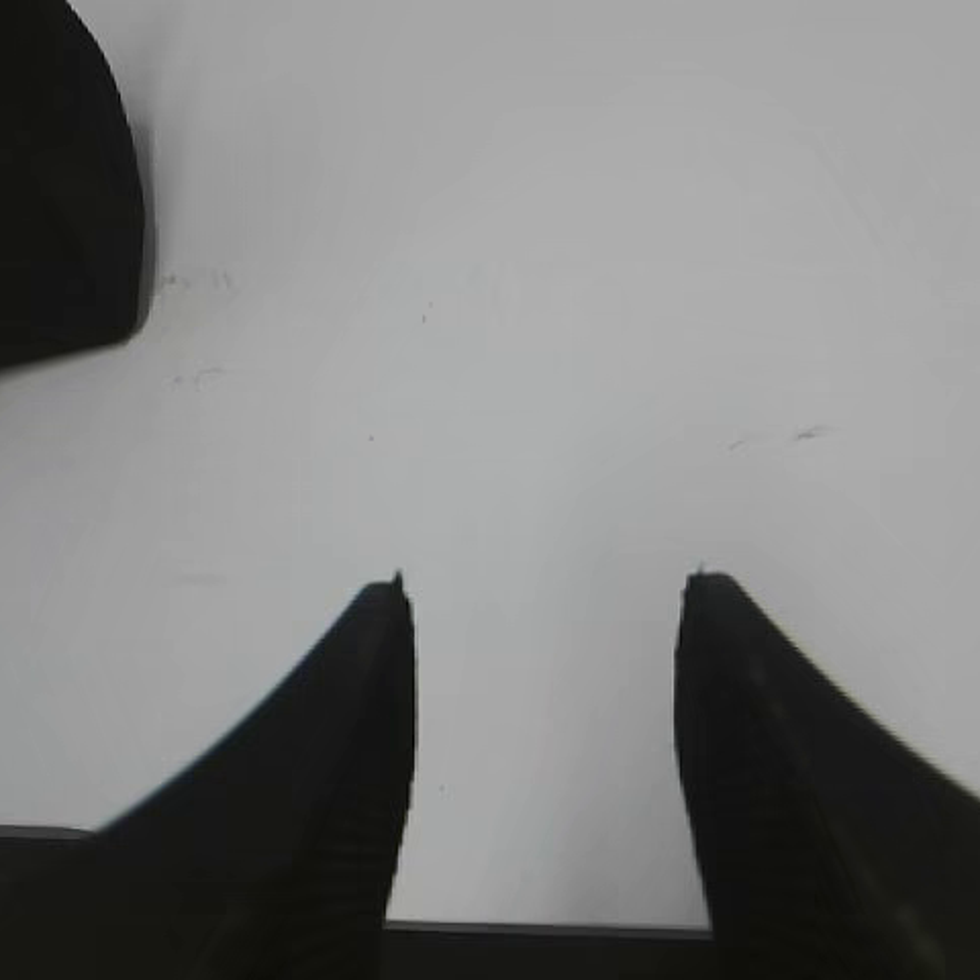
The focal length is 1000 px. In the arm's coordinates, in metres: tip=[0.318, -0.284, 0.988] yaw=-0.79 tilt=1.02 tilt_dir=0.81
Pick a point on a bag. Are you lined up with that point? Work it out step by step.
Bag: pixel (3, 184)
Going straight down, the gripper lands at: (574, 939)
Offset right in the image ≈ -0.193 m
Offset up in the image ≈ 0.235 m
Image right, in the arm's axes = (cos(yaw), sin(yaw)) = (cos(-0.79), sin(-0.79)) = (0.704, -0.710)
Image up, in the arm's axes = (-sin(yaw), cos(yaw)) = (0.710, 0.704)
Move = offset right × image right + offset up × image up = -0.193 × (0.704, -0.710) + 0.235 × (0.710, 0.704) = (0.031, 0.302) m
New position = tip + move = (0.318, -0.284) + (0.031, 0.302) = (0.349, 0.018) m
Distance to move = √(0.031² + 0.302²) = 0.304 m
Lined up (within 0.02 m)? 0.304 ≥ 0.02, so no
